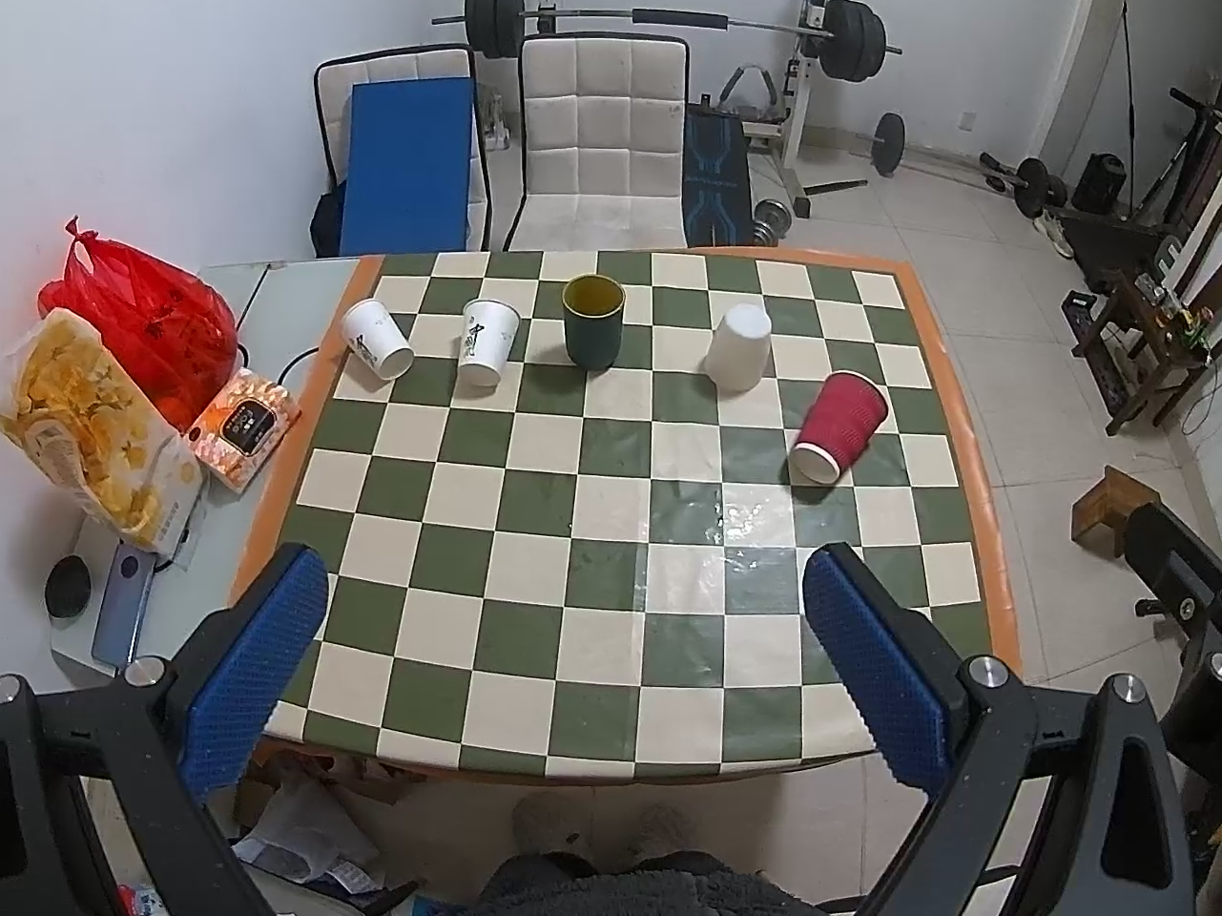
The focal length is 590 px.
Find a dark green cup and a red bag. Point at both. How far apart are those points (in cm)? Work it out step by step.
Dark green cup: pixel (592, 299), depth ≈ 68.1 cm
Red bag: pixel (168, 328), depth ≈ 61.6 cm
Gap in the image plane ≈ 53.1 cm
Depth gap = 68.1 - 61.6 = 6.5 cm
Straight-line distance = √(gap in the image plane² + depth gap²) = √(53.1² + 6.5²) = 53.5 cm
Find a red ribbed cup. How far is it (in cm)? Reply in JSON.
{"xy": [846, 410], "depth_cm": 58.0}
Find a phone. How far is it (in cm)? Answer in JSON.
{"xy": [131, 570], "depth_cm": 54.3}
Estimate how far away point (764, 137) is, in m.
2.326
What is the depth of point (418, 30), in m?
1.855
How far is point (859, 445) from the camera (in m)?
0.579
